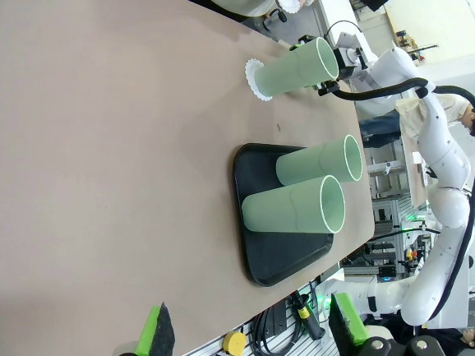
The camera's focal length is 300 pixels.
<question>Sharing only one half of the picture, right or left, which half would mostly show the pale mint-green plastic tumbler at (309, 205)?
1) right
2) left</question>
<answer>1</answer>
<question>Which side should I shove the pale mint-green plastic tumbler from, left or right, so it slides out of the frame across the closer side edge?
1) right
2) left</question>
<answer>2</answer>
